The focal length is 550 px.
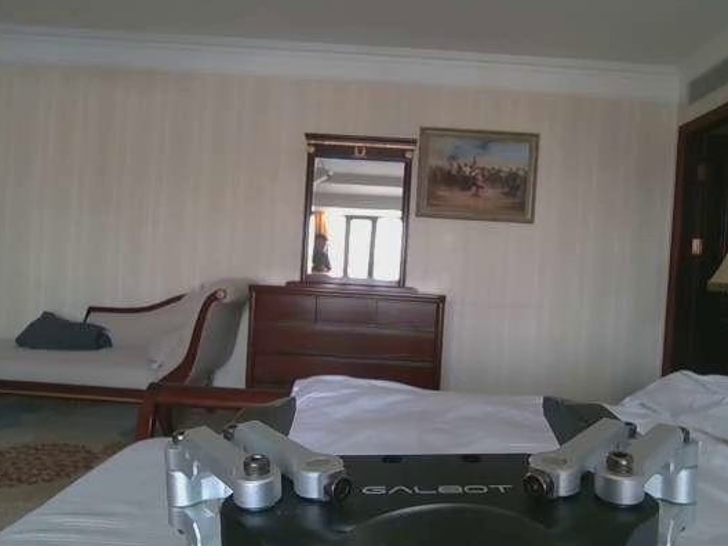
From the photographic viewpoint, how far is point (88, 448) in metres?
2.726

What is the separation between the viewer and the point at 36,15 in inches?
137.06

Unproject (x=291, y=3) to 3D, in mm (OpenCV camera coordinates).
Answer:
(-400, -1501, 3076)

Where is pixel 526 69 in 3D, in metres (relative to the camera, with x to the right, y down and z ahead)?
(1.077, -1.349, 3.583)

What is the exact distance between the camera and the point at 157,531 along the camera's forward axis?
1.069 m

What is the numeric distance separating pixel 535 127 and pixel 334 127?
1335 millimetres

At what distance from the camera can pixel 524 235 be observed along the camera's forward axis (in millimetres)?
3582

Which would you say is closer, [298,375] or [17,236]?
[298,375]

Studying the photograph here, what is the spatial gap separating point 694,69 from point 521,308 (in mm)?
1858

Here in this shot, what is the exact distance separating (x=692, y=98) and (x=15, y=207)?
14.579ft

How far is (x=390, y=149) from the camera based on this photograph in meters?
3.554

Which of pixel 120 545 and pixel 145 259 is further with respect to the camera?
pixel 145 259

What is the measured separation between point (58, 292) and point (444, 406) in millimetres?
3173

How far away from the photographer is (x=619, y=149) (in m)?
3.557

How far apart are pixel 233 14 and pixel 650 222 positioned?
2939 millimetres

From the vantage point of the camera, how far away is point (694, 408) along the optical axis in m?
1.440

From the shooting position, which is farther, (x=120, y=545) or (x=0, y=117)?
(x=0, y=117)

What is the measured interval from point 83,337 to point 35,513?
2472 mm

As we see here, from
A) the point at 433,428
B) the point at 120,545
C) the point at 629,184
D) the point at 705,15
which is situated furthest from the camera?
the point at 629,184

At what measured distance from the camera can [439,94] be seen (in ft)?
11.839

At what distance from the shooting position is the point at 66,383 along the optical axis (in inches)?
118.15

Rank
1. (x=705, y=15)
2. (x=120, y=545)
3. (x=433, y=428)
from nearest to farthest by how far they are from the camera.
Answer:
(x=120, y=545) → (x=433, y=428) → (x=705, y=15)

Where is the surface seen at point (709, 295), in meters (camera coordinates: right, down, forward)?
(2.169, 0.143, 3.299)
